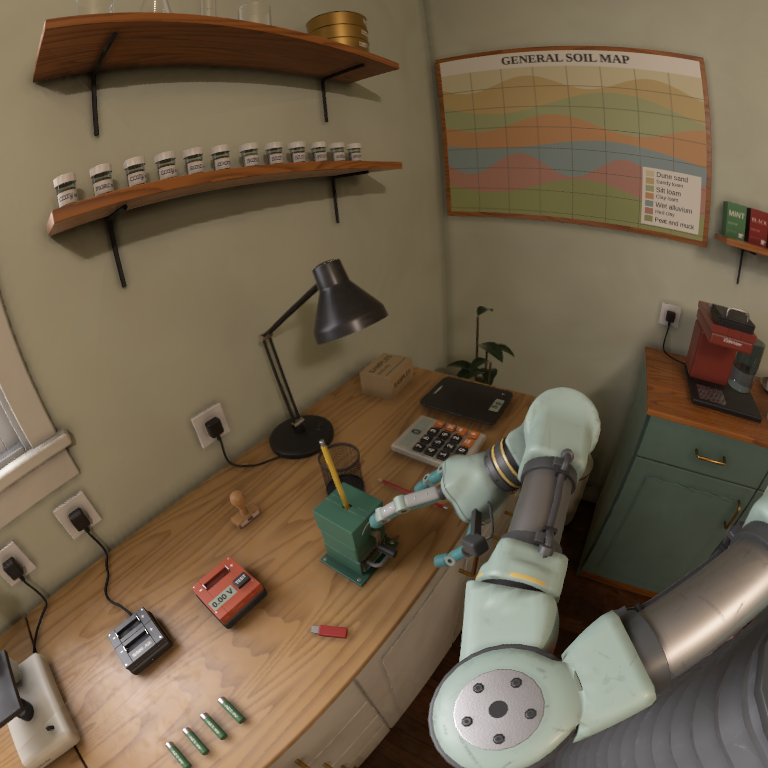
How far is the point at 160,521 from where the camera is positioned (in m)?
0.670

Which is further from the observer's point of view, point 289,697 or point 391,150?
point 391,150

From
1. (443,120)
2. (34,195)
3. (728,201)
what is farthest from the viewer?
(443,120)

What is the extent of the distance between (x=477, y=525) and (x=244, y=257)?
0.725 metres

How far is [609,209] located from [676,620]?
4.322ft

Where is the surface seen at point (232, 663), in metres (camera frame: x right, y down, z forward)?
(-0.231, 0.427, 0.412)

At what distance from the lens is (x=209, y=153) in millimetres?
604

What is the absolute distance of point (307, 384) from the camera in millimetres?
1034

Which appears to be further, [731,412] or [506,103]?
[506,103]

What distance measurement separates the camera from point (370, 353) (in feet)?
4.102

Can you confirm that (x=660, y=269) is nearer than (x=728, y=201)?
No

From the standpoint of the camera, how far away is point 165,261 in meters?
0.608

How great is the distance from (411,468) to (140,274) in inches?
27.16

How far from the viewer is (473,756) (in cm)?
12.4

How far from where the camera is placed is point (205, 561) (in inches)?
23.06

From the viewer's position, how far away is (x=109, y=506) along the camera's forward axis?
594mm

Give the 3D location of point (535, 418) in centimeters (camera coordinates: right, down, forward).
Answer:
(15.1, 3.4, 34.3)

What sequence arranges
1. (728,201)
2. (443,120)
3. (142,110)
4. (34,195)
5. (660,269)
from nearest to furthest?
(34,195) < (142,110) < (728,201) < (660,269) < (443,120)

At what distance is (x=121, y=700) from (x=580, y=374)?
1738 millimetres

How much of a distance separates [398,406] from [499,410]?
27.3cm

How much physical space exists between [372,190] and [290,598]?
1.108m

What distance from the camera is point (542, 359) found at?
1479 mm

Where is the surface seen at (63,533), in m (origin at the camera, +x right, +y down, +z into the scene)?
(-0.656, 0.306, 0.502)
